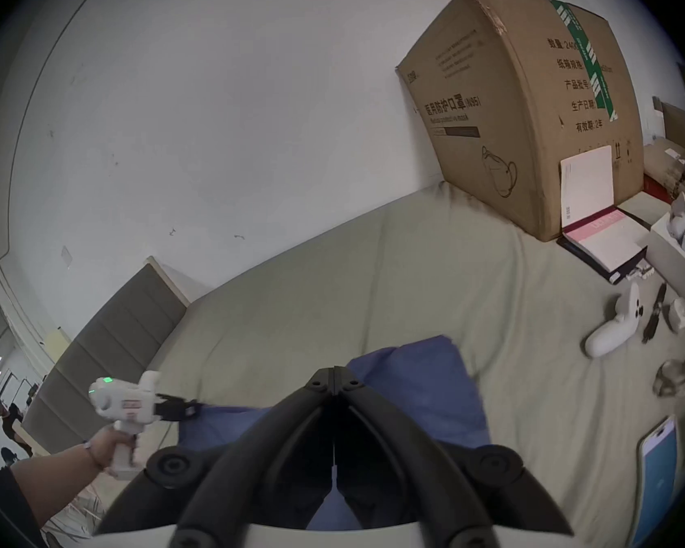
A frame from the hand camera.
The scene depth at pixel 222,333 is 66.2 centimetres.
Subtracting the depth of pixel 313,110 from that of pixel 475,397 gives -51.1 centimetres.
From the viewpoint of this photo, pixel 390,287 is 47.4 centimetres away.
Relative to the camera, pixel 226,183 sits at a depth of 86.7 centimetres.
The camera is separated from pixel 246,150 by 80.0 centimetres.
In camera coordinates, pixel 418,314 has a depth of 38.0 centimetres.
